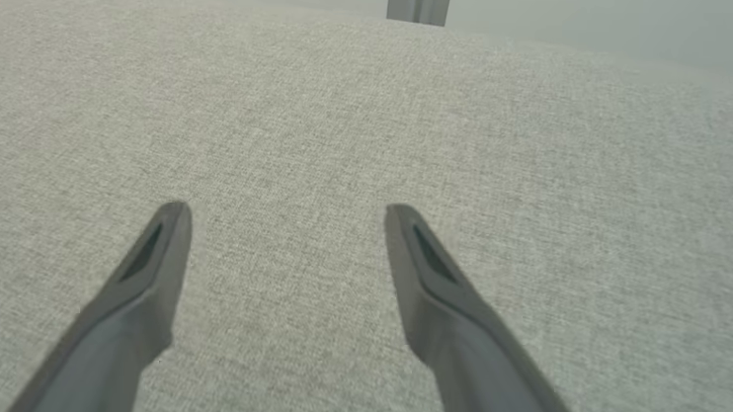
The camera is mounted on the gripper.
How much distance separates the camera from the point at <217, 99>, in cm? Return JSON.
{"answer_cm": 23.4}
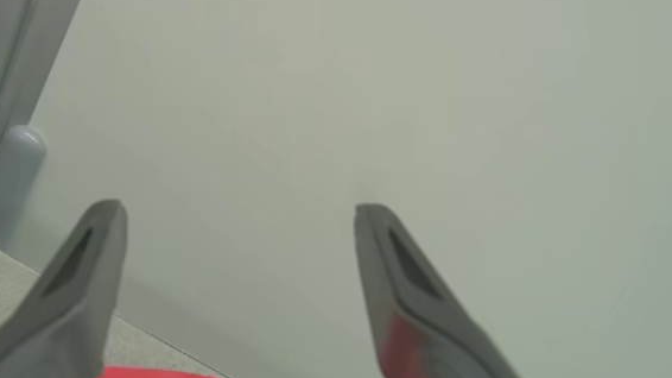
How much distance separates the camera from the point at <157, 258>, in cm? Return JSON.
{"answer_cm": 55.5}
